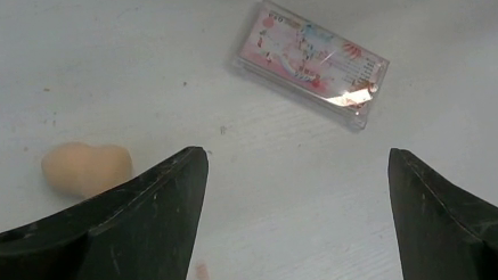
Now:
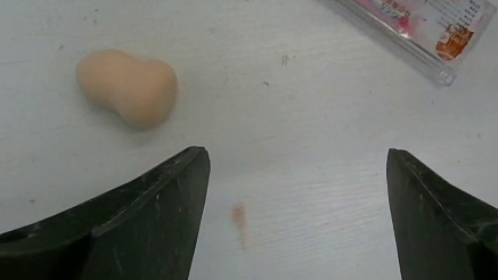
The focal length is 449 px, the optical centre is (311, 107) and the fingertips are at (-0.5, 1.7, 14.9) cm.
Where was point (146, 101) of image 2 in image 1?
[106, 182]
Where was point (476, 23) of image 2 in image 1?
[375, 75]
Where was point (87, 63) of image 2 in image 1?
[50, 157]
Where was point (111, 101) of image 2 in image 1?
[74, 187]
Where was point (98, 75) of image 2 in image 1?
[62, 165]
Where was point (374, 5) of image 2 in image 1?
[289, 73]
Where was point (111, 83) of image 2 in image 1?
[74, 170]
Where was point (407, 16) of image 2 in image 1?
[318, 78]
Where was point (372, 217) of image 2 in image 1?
[320, 255]
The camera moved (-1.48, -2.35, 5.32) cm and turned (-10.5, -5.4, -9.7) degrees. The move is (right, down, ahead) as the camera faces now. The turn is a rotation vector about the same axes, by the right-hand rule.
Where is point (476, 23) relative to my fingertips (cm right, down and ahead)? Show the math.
Same point in image 1: (375, 75)
Lens distortion: small
Corrected for the turn = (375, 75) rotated by (10.5, 5.4, 9.7) degrees = (433, 5)
Shift in x = 433 - 476 = -43 px
Pixels from centre = 433 - 311 = 122 px
Depth = (focal length × move right - pixels from centre × move ahead) / shift = (449 × (-1.48) - 122 × 5.32) / (-43) = (-664.52 - 649.04) / (-43) = -1313.56 / (-43) = 30.5 cm
Right of the camera = (x - centre x) × depth / focal length = (476 - 311) × 30.5 / 449 = 11.2 cm
Down from the camera = (y - centre y) × depth / focal length = (23 - 107) × 30.5 / 449 = -5.7 cm
From the fingertips = (right, down, depth) - fingertips = (11.2, -5.7, 30.5) - (-0.5, 1.7, 14.9) = (11.7, -7.4, 15.6) cm
Between the fingers? no
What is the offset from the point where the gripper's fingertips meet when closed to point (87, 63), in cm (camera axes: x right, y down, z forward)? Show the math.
Same point in image 1: (50, 157)
Lens distortion: small
Corrected for the turn = (50, 157) rotated by (10.5, 5.4, 9.7) degrees = (105, 35)
Shift in y = 35 - 63 = -28 px
Pixels from centre = 35 - 107 = -72 px
Depth = (focal length × move down - pixels from centre × move ahead) / shift = (449 × (-2.35) - (-72) × 5.32) / (-28) = (-1055.15 - (-383.04)) / (-28) = -672.11 / (-28) = 24.0 cm
Right of the camera = (x - centre x) × depth / focal length = (87 - 311) × 24.0 / 449 = -12.0 cm
Down from the camera = (y - centre y) × depth / focal length = (63 - 107) × 24.0 / 449 = -2.4 cm
From the fingertips = (right, down, depth) - fingertips = (-12.0, -2.4, 24.0) - (-0.5, 1.7, 14.9) = (-11.5, -4.1, 9.1) cm
Between the fingers? no
